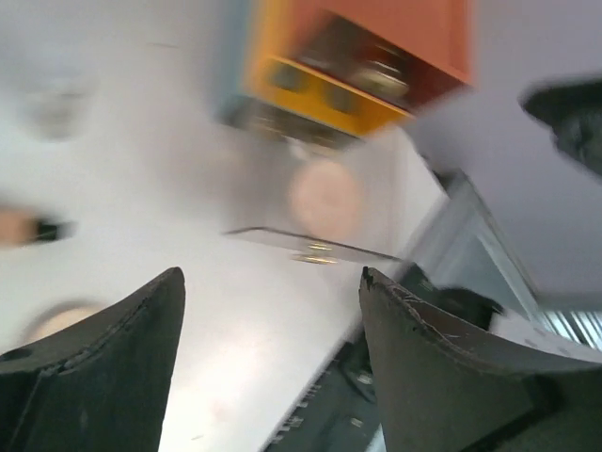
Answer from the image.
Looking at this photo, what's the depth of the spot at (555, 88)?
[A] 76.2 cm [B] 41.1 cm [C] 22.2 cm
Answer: C
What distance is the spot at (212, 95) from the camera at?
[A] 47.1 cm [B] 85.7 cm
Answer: A
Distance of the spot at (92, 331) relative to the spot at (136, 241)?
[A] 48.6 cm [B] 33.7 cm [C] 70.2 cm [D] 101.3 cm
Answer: B
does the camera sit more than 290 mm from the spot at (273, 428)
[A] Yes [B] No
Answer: A
